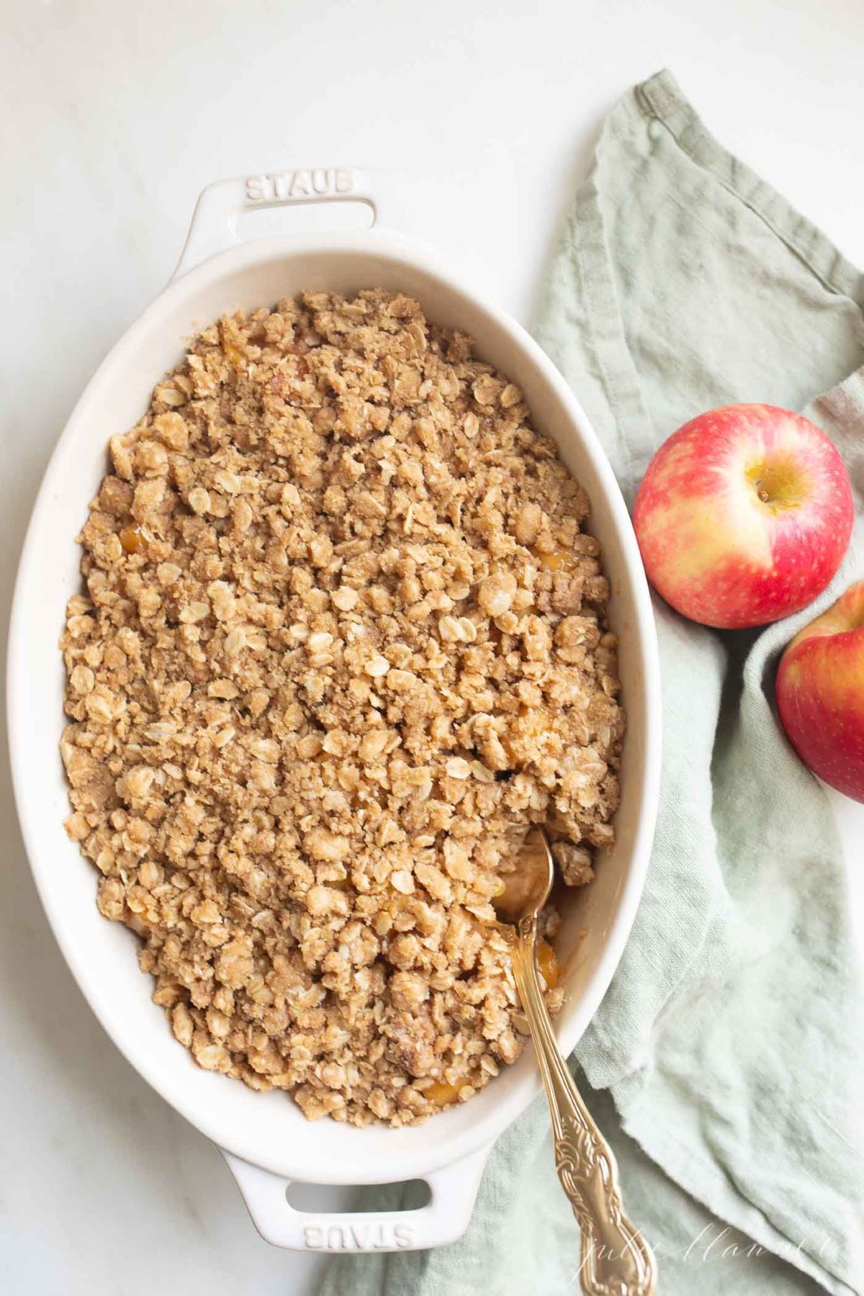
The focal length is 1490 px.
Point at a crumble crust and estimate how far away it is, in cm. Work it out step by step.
Location: (340, 699)
Endpoints: (333, 297), (346, 1120)
Apparent size = √((346 - 333)² + (1120 - 297)²) = 823 px
True size ≈ 27.3 cm
Depth = focal length · true size / apparent size = 1490 · 27.3 / 823 = 49.4 cm
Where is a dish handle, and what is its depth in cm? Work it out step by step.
Location: (363, 1224)
Endpoints: (251, 1213), (471, 1208)
Apparent size = √((471 - 251)² + (1213 - 1208)²) = 220 px
True size ≈ 7.2 cm
Depth = focal length · true size / apparent size = 1490 · 7.2 / 220 = 48.8 cm
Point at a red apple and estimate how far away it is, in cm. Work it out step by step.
Location: (742, 516)
Endpoints: (680, 612), (805, 420)
Apparent size = √((805 - 680)² + (612 - 420)²) = 229 px
True size ≈ 8.0 cm
Depth = focal length · true size / apparent size = 1490 · 8.0 / 229 = 52.1 cm
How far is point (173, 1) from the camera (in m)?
0.581
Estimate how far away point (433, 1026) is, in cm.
48.6
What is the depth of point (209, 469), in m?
0.503
